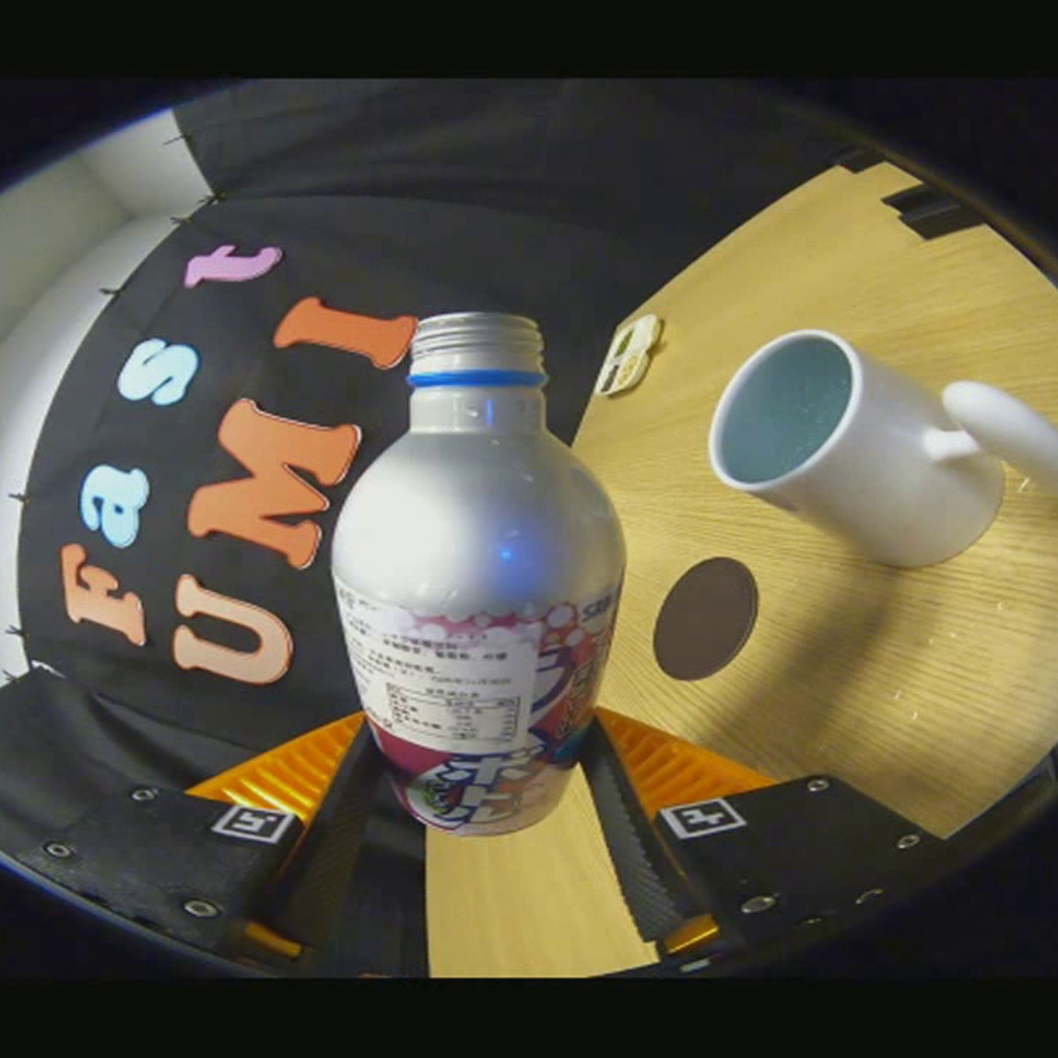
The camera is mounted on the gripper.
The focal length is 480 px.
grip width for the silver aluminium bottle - 5.8 cm.
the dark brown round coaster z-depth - 21.5 cm.
